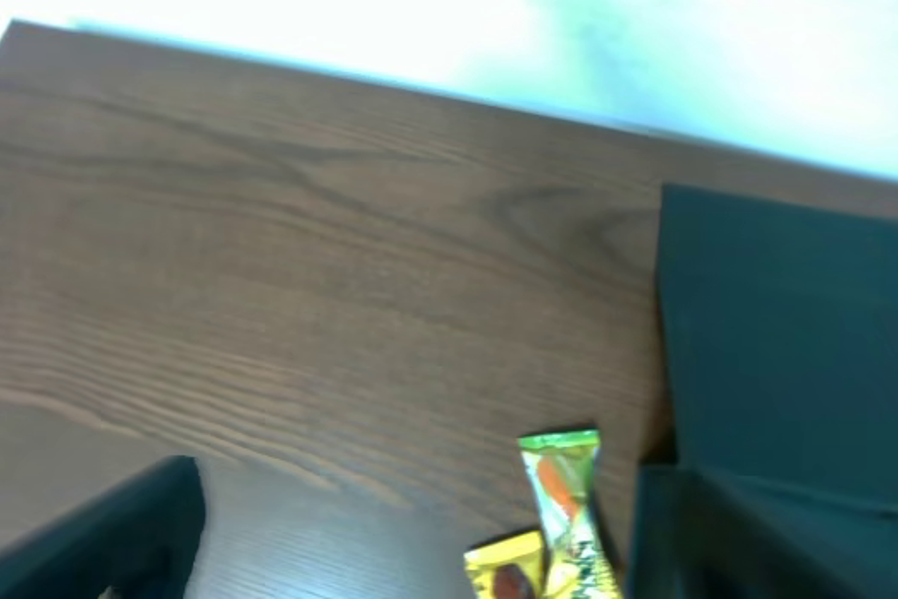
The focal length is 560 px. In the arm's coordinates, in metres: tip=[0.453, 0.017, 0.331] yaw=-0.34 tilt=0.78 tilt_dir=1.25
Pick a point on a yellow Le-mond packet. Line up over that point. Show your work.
Yellow Le-mond packet: at (503, 563)
Spot straight below the gripper: (438, 479)
Gap right in the image ≈ 0.045 m
Gap up in the image ≈ -0.056 m
Image right, in the arm's axes = (cos(yaw), sin(yaw)) = (cos(-0.34), sin(-0.34)) = (0.943, -0.333)
Image up, in the arm's axes = (-sin(yaw), cos(yaw)) = (0.333, 0.943)
Move = gap right × image right + gap up × image up = 0.045 × (0.943, -0.333) + (-0.056) × (0.333, 0.943) = (0.024, -0.068) m
New position = tip + move = (0.453, 0.017) + (0.024, -0.068) = (0.477, -0.051) m
Distance to move = √(0.024² + (-0.068)²) = 0.072 m
Lined up before the move (within 0.02 m)? 0.072 ≥ 0.02, so no
